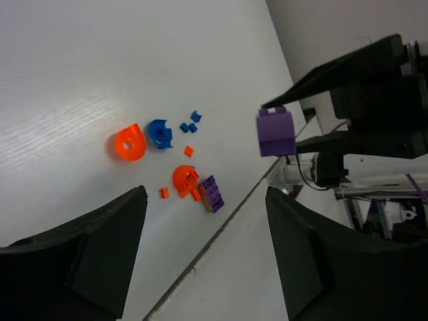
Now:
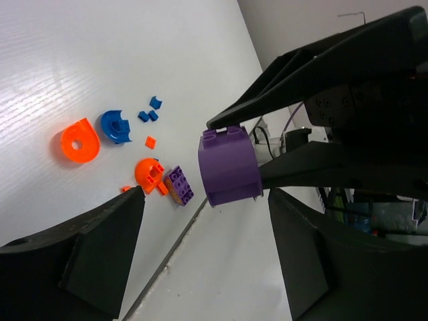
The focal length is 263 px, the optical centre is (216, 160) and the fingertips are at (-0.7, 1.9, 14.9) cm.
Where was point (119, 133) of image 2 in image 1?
[163, 139]
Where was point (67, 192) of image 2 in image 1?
[115, 185]
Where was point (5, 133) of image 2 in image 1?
[74, 130]
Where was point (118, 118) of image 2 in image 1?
[163, 126]
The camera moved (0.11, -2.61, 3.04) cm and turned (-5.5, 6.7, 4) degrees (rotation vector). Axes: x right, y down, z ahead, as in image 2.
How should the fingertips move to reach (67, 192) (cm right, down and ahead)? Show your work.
In image 1: (115, 185)
Lens distortion: small
With the camera's turn undone = (115, 185) rotated by (5.5, -6.7, -4) degrees = (80, 169)
Parallax in y = 169 - 192 = -23 px
Pixels from centre = 169 - 160 = 9 px
Depth = (focal length * move down - pixels from centre * move ahead) / parallax = (263 * (-2.61) - 9 * 3.04) / (-23) = (-686.43 - 27.36) / (-23) = -713.79 / (-23) = 31.0 cm
Right of the camera: about -17.8 cm
Down from the camera: about 3.7 cm
Offset = (right, down, depth) - fingertips = (-17.8, 3.7, 31.0) - (-0.7, 1.9, 14.9) = (-17.1, 1.8, 16.1) cm
Between the fingers? no
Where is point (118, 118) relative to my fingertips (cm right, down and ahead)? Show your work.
In image 1: (163, 126)
Lens distortion: small
With the camera's turn undone = (163, 126) rotated by (5.5, -6.7, -4) degrees = (126, 104)
Parallax in y = 104 - 118 = -14 px
Pixels from centre = 104 - 160 = -56 px
Depth = (focal length * move down - pixels from centre * move ahead) / parallax = (263 * (-2.61) - (-56) * 3.04) / (-14) = (-686.43 - (-170.24)) / (-14) = -516.19 / (-14) = 36.9 cm
Right of the camera = (x - centre x) * depth / focal length = (118 - 216) * 36.9 / 263 = -13.7 cm
Down from the camera = (y - centre y) * depth / focal length = (118 - 160) * 36.9 / 263 = -5.9 cm
Offset = (right, down, depth) - fingertips = (-13.7, -5.9, 36.9) - (-0.7, 1.9, 14.9) = (-13.0, -7.8, 22.0) cm
Between the fingers? no
